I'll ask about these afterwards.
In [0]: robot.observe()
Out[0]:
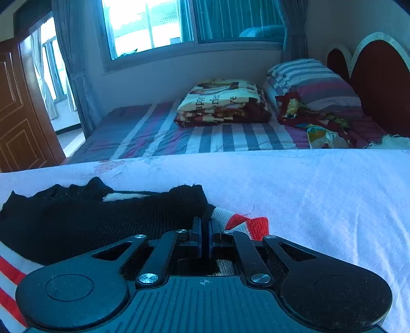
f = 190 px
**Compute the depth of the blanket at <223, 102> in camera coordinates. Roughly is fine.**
roughly 90 cm

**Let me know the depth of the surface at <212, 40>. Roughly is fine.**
roughly 127 cm

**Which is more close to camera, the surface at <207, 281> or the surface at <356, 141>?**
the surface at <207, 281>

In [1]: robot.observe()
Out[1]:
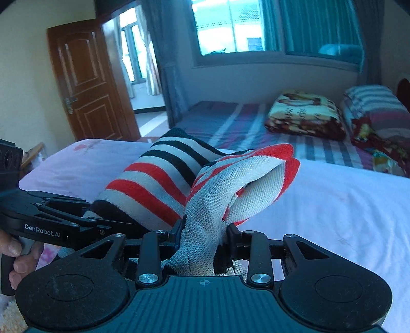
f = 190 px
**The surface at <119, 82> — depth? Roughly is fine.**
roughly 208 cm

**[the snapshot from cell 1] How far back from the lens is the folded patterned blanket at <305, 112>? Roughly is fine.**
roughly 94 cm

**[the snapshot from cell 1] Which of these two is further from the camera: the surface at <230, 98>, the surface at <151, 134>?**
the surface at <151, 134>

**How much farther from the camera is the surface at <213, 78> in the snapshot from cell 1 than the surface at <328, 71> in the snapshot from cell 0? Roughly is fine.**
79 cm

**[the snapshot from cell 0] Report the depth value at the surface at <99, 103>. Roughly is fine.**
roughly 150 cm

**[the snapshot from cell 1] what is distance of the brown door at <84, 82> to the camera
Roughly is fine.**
roughly 166 cm

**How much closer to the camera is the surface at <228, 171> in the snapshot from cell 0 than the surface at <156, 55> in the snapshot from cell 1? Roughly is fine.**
132 cm

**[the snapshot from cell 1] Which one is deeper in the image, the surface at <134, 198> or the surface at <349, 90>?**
the surface at <349, 90>

